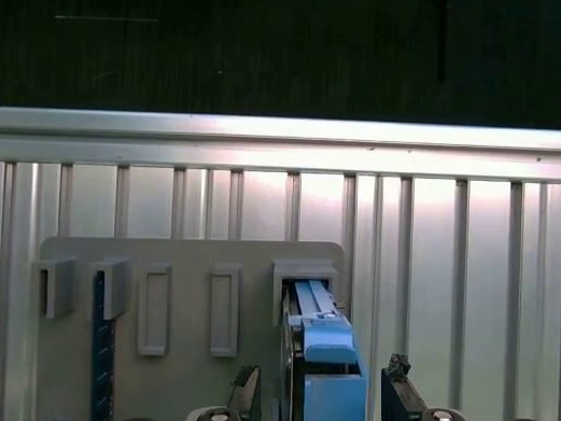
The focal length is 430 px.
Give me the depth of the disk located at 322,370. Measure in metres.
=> 0.146 m
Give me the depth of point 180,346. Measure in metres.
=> 0.289 m
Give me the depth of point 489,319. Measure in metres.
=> 0.297 m
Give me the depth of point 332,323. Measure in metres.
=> 0.164 m
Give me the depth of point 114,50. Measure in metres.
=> 1.112 m
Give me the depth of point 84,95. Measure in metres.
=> 1.114 m
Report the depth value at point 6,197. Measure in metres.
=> 0.300 m
